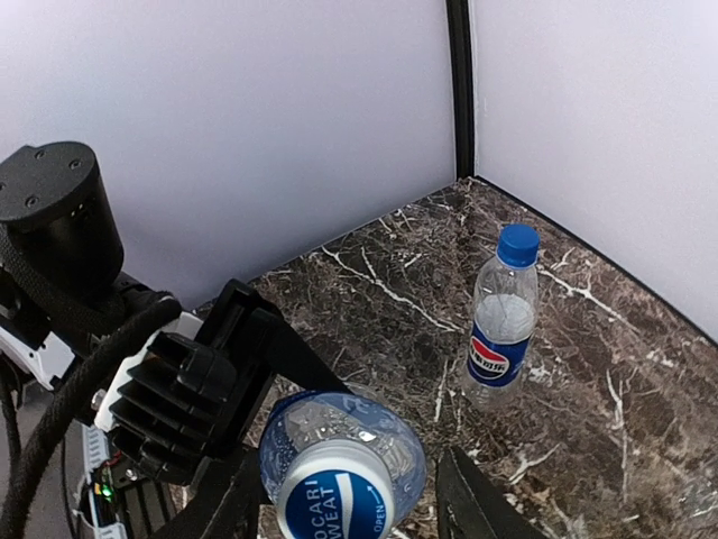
What is the Euclidean distance between the spot at pixel (195,185) and the spot at pixel (173,493)? Give it in centimeters. No need to be exact.
Answer: About 43cm.
What depth does the camera see the spot at pixel (389,229) at? Give it in centimeters. No need to be exact.
Answer: About 67cm.
Can you tell how far the spot at pixel (604,519) is from the camera? Give it in centimeters. No need to be exact.
Answer: About 27cm.
Order the spot at pixel (362,317) and the spot at pixel (360,430) by distance to the camera: which is closest?
Answer: The spot at pixel (360,430).
From the spot at pixel (389,229), how far is the spot at pixel (215,285)? Give it in centimeters. No need to be exact.
Answer: About 32cm.
